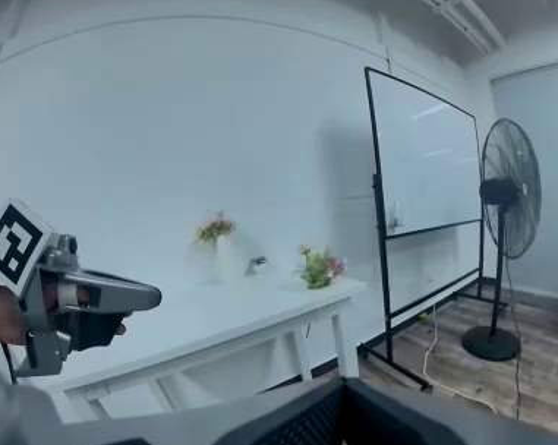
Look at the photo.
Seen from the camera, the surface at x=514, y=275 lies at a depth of 1434 mm.
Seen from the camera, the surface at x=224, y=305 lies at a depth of 659 mm.
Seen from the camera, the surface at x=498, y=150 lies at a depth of 826 mm.
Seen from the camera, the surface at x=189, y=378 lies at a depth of 959 mm.
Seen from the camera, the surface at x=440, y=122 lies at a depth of 1186 mm.
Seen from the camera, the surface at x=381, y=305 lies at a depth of 1329 mm.
